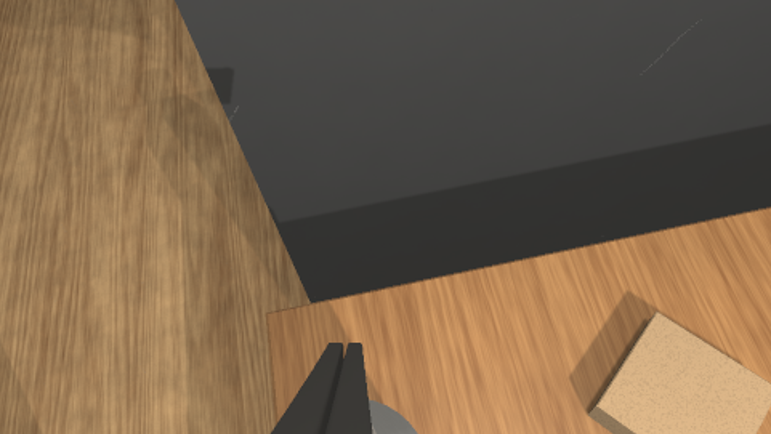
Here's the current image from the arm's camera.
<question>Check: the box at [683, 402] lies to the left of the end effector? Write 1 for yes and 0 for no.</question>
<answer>0</answer>
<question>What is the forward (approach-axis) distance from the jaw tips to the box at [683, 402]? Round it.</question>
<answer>16 cm</answer>
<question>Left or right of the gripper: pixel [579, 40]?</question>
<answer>right</answer>
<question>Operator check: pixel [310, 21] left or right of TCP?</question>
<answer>left</answer>
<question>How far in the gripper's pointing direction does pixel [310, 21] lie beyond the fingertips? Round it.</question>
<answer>26 cm</answer>
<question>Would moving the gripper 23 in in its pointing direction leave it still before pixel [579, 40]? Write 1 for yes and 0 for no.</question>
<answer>0</answer>
